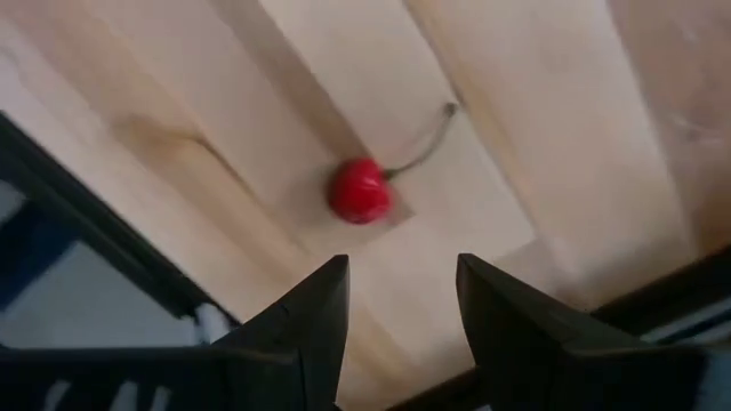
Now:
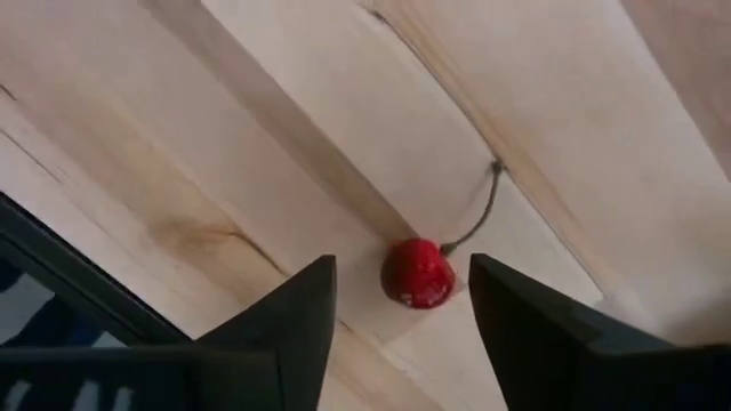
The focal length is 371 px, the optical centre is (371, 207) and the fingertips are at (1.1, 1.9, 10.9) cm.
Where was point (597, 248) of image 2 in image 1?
[536, 192]
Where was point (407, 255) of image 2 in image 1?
[357, 173]
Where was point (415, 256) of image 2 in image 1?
[364, 175]
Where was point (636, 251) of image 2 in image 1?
[570, 200]
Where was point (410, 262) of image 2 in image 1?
[359, 179]
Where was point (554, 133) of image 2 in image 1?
[512, 78]
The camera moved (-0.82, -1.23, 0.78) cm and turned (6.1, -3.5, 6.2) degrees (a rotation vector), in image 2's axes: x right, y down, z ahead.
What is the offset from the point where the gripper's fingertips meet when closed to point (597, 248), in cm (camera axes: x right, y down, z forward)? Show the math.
In image 1: (536, 192)
Lens distortion: small
Corrected for the turn = (536, 192) rotated by (-6.1, 3.5, -6.2) degrees = (563, 212)
Disparity in y = 212 - 248 = -36 px
Pixels from centre = 212 - 207 = 5 px
Depth = (focal length * move down - pixels from centre * move ahead) / disparity = (371 * (-1.23) - 5 * 0.78) / (-36) = (-456.33 - 3.9) / (-36) = -460.23 / (-36) = 12.8 cm
Right of the camera = (x - centre x) * depth / focal length = (597 - 371) * 12.8 / 371 = 7.8 cm
Down from the camera = (y - centre y) * depth / focal length = (248 - 207) * 12.8 / 371 = 1.4 cm
From the fingertips = (right, down, depth) - fingertips = (7.8, 1.4, 12.8) - (1.1, 1.9, 10.9) = (6.7, -0.5, 1.9) cm
Would closing now pinch that exact spot? no
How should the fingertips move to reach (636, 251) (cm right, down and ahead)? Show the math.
In image 1: (570, 200)
Lens distortion: small
Corrected for the turn = (570, 200) rotated by (-6.1, 3.5, -6.2) degrees = (600, 216)
Disparity in x = 600 - 636 = -36 px
Pixels from centre = 600 - 371 = 229 px
Depth = (focal length * move right - pixels from centre * move ahead) / disparity = (371 * (-0.82) - 229 * 0.78) / (-36) = (-304.22 - 178.62) / (-36) = -482.84 / (-36) = 13.4 cm
Right of the camera = (x - centre x) * depth / focal length = (636 - 371) * 13.4 / 371 = 9.6 cm
Down from the camera = (y - centre y) * depth / focal length = (251 - 207) * 13.4 / 371 = 1.6 cm
From the fingertips = (right, down, depth) - fingertips = (9.6, 1.6, 13.4) - (1.1, 1.9, 10.9) = (8.5, -0.3, 2.5) cm
Would closing now pinch that exact spot? no
